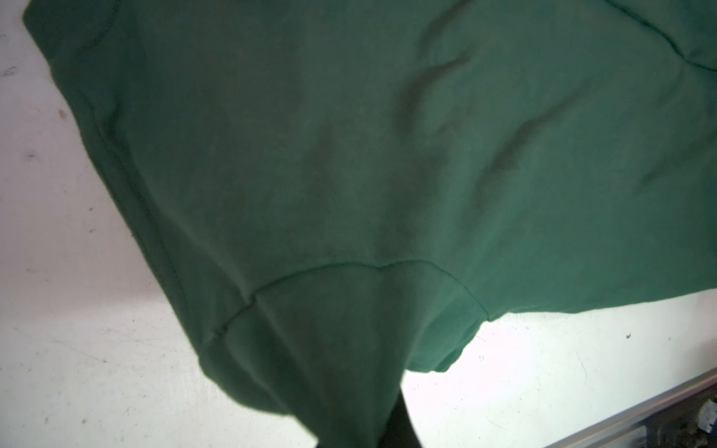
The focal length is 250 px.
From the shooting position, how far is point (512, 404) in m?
0.23

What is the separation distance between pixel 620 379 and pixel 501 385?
15.9 cm

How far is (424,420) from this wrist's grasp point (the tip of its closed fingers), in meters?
0.15

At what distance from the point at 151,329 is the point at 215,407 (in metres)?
0.06

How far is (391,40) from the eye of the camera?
14.6cm

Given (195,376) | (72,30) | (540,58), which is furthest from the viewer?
(540,58)

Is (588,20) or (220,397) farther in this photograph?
(588,20)

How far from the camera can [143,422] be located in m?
0.15

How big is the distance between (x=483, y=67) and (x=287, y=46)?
120mm

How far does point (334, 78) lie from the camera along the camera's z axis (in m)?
0.14

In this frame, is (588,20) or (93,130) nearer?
(93,130)

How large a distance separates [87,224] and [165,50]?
9.7cm

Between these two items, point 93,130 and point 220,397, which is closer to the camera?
point 93,130

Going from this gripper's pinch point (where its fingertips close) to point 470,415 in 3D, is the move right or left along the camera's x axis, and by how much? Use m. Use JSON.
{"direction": "right", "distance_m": 0.095}

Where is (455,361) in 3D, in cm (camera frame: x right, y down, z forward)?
(7.7, 10.9, 20.6)

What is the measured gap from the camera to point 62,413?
0.451 ft

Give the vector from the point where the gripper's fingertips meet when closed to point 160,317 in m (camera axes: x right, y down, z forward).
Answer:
(-0.117, 0.003, 0.054)

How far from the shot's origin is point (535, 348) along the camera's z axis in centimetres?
23.1

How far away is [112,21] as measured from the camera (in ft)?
0.41

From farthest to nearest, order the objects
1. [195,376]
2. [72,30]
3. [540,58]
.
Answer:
[540,58] → [195,376] → [72,30]

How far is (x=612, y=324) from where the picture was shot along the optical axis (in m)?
0.26

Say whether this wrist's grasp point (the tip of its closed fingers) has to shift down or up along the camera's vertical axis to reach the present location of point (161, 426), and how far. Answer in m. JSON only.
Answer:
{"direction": "down", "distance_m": 0.065}

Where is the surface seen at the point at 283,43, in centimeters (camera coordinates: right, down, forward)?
(-4.2, -8.9, 13.6)

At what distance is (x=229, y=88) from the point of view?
0.14 meters

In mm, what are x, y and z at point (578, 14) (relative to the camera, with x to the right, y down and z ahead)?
(163, -144, 187)

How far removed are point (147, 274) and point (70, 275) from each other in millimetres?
35

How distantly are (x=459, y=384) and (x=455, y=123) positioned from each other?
0.634 feet
